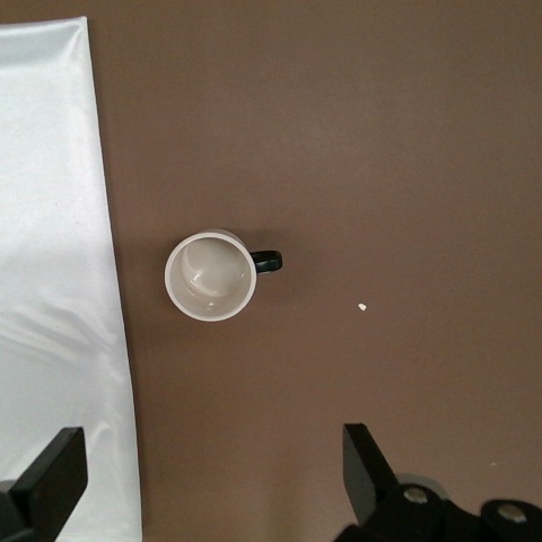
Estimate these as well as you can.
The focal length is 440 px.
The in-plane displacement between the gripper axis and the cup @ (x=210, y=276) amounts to 2.7 centimeters left and 1.2 centimeters up.
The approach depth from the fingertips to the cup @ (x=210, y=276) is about 37.8 centimeters.
